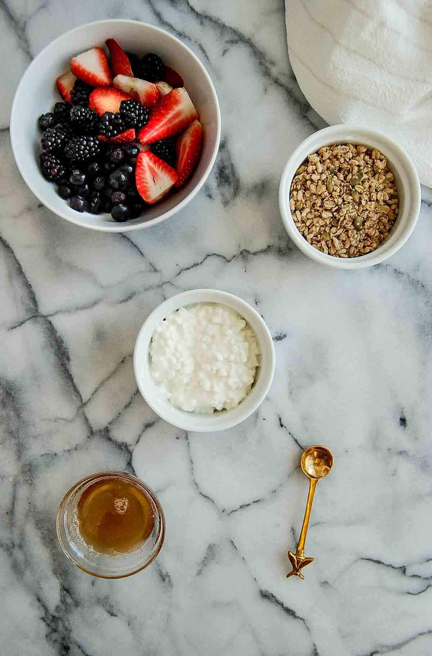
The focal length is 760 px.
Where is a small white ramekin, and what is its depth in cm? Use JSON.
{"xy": [401, 181], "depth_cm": 53.9}
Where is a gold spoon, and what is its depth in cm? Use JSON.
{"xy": [314, 471], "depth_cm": 56.9}
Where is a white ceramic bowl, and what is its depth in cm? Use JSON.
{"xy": [46, 95], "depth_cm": 53.0}
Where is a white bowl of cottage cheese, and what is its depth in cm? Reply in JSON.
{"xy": [205, 360], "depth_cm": 53.1}
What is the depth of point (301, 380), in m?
0.57
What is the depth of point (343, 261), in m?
0.54
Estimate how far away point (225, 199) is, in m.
0.57
